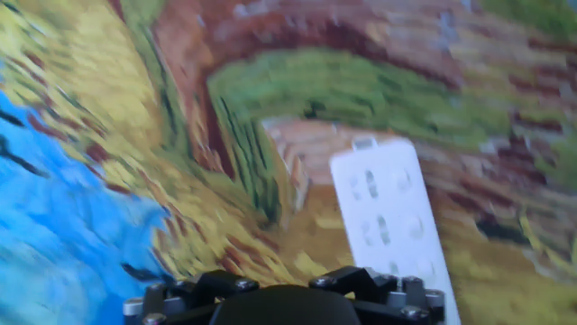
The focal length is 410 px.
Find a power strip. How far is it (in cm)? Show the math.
Pixel: (375, 171)
Edge pixels: (351, 247), (435, 225)
Span in the image = √((435 − 351)² + (247 − 225)²) = 87 px
Real span ≈ 7.3 cm
Distance from the camera = focal length × real span / span in the image = 410 × 7.3 / 87 = 34.4 cm
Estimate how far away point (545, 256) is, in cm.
37.1
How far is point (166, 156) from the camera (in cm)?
38.1
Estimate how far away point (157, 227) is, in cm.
38.1
